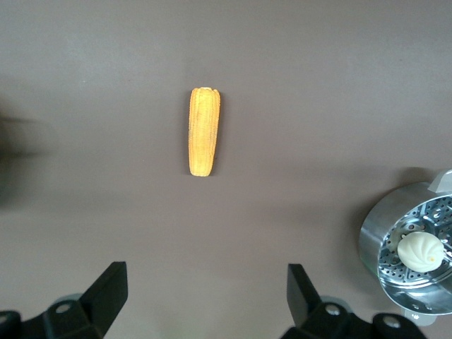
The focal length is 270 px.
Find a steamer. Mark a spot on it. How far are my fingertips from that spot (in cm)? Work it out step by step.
Where the fingertips would meet: at (209, 270), depth: about 16.4 cm
Steamer: at (414, 257), depth: about 52.6 cm
Ahead = object depth - fingertip depth = 52.6 - 16.4 = 36.2 cm
Right of the fingertips: about 37.3 cm
Down from the fingertips: about 10.9 cm
Straight-line distance = sqrt(ahead^2 + right^2 + down^2) = sqrt(36.2^2 + 37.3^2 + 10.9^2) = 53.1 cm
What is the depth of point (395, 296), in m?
0.55
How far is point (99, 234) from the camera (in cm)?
55.9
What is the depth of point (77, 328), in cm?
9.4
